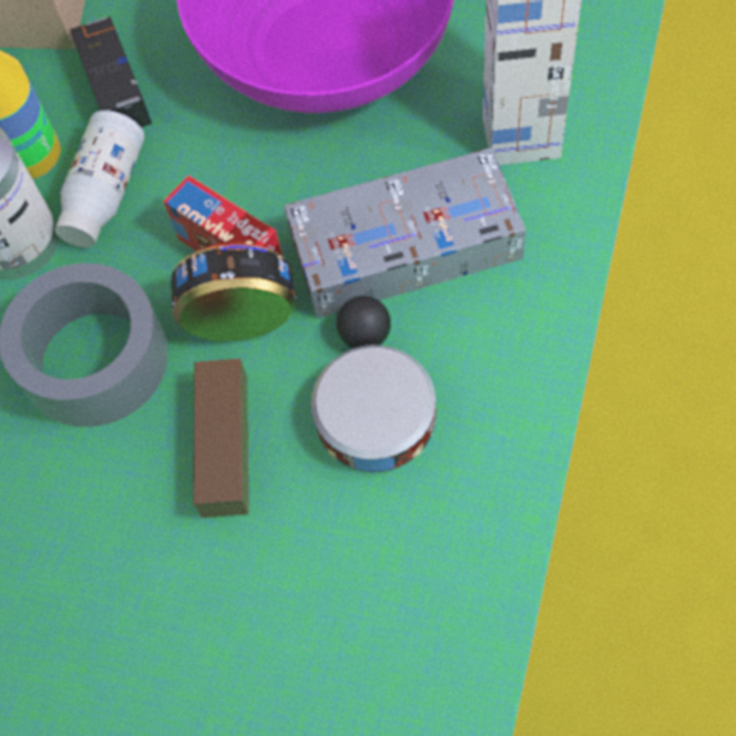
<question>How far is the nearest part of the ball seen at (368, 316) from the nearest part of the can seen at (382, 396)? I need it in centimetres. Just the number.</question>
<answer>0.4</answer>
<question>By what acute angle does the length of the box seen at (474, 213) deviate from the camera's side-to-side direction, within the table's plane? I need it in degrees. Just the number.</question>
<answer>16</answer>
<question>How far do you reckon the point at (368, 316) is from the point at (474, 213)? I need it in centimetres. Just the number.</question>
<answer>11.1</answer>
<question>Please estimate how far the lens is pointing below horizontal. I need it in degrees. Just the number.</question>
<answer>64</answer>
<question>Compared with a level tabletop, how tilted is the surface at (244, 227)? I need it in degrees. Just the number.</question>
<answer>0</answer>
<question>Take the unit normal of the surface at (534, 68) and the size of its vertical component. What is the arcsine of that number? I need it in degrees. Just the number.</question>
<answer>0</answer>
